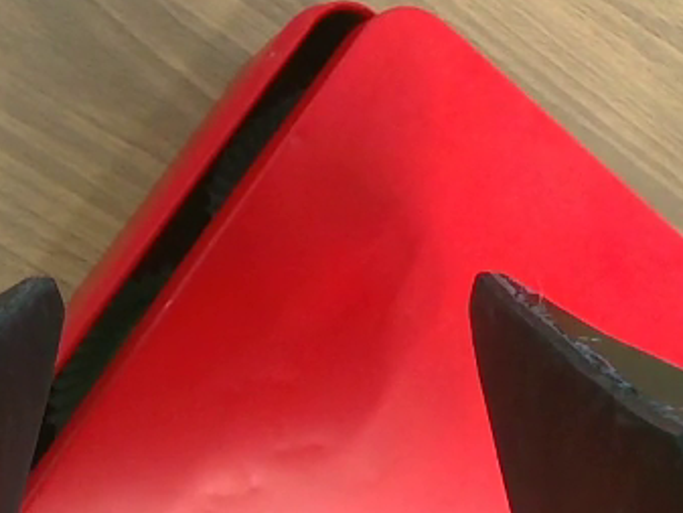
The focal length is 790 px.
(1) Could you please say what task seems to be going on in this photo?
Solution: The gripper seems to be positioned to handle the red, box-like object.
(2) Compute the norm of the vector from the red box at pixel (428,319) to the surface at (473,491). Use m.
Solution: 0.041
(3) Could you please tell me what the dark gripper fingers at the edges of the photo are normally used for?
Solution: Grasping and holding objects.
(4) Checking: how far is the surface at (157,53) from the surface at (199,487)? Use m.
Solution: 0.127
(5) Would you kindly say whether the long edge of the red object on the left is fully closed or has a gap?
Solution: It has a long, dark gap running along it.
